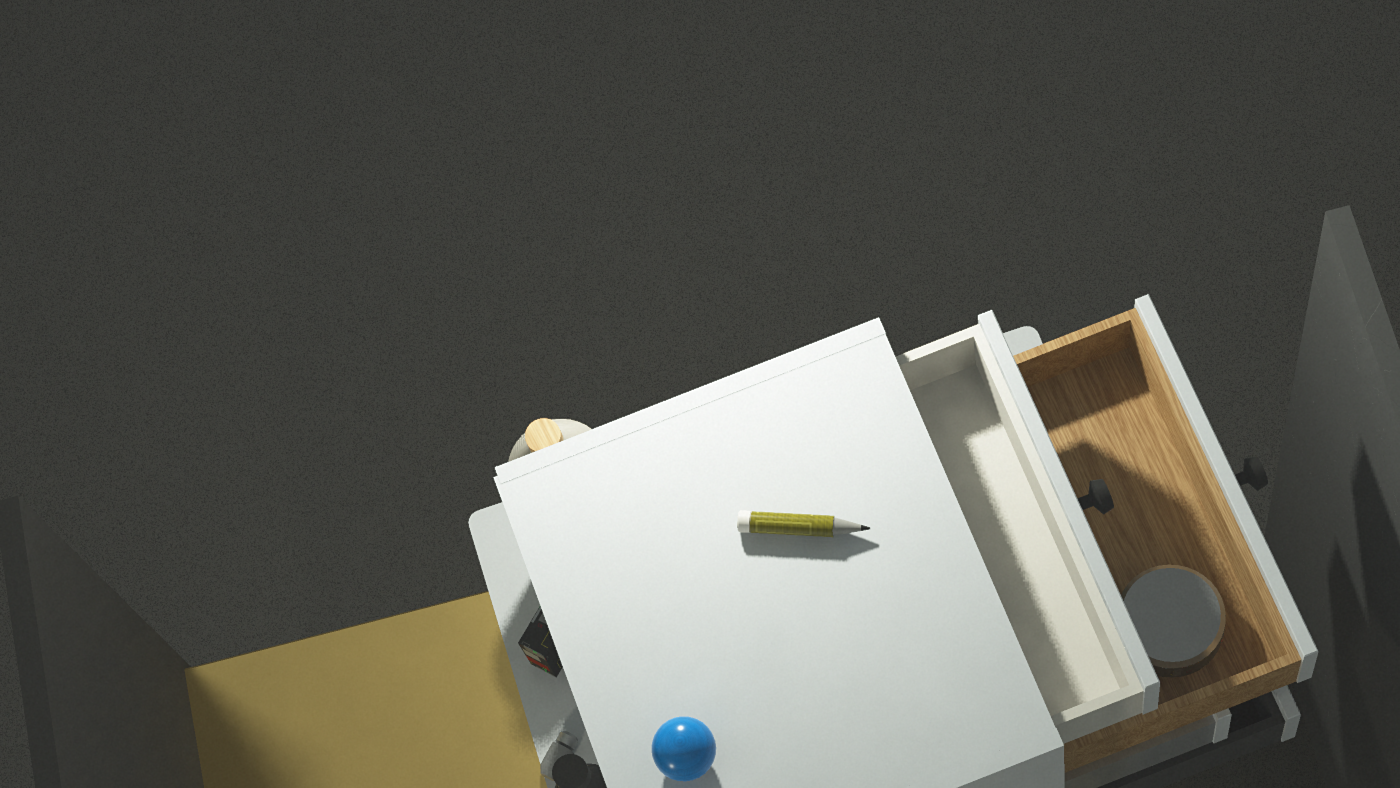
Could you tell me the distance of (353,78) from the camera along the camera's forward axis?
3.66m

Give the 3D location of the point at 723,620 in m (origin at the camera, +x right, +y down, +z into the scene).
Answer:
(0.018, 0.169, 2.212)

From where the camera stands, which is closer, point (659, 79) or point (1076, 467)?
point (1076, 467)

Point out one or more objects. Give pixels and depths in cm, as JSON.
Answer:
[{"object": "plug", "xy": [556, 750], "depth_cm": 266.4}, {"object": "ball", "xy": [683, 748], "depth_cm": 213.2}]

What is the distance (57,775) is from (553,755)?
0.55 m

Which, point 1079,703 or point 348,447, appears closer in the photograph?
point 1079,703

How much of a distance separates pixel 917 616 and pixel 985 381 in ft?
0.77

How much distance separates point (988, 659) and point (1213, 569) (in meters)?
0.28

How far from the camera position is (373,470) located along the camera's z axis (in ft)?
11.38

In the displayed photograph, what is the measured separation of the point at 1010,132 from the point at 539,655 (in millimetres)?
1154

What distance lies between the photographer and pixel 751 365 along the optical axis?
346.0 cm

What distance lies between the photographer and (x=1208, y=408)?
11.073ft

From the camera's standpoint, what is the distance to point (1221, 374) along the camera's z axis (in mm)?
3388

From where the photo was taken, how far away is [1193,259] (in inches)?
135.54

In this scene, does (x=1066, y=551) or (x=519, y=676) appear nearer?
(x=1066, y=551)

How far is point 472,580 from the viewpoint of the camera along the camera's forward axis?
3.40 meters

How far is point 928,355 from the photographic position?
90.74 inches

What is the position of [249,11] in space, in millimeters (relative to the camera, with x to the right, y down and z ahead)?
(-565, -480, 3713)
